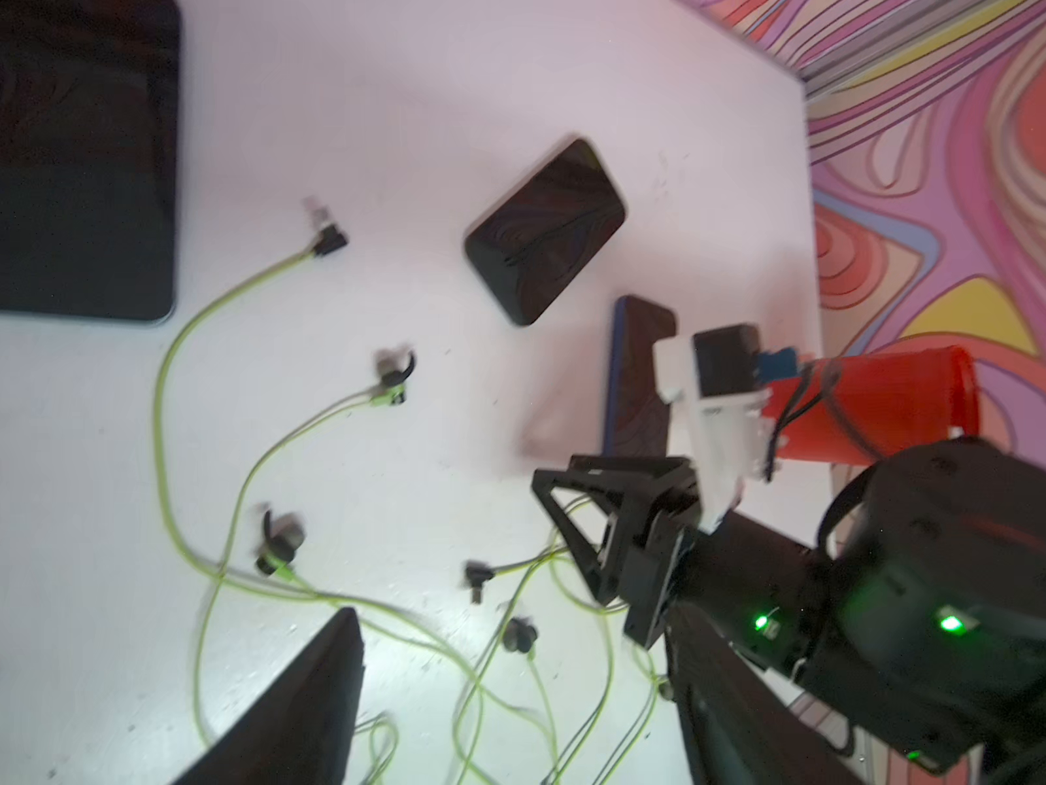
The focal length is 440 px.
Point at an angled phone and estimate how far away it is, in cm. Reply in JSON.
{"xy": [542, 231], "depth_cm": 32.3}
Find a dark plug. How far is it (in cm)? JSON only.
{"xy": [330, 237], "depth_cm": 24.1}
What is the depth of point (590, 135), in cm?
36.3
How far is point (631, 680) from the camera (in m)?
0.360
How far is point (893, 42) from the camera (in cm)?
53.3
